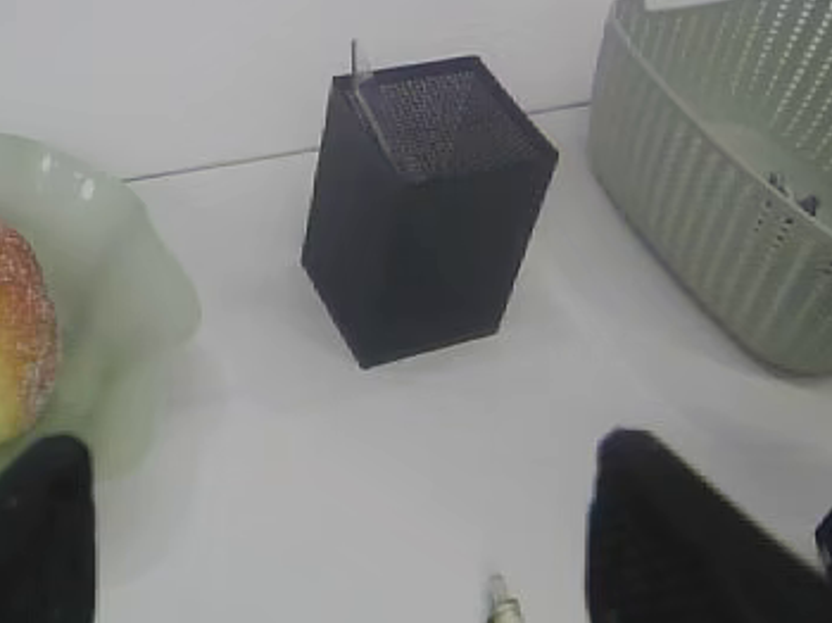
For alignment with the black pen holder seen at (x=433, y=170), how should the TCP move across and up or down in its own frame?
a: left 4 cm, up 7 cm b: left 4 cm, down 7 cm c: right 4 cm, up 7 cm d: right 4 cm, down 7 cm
d
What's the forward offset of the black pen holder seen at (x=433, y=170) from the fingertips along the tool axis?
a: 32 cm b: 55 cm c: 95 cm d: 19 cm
a
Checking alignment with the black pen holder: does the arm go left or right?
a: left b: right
b
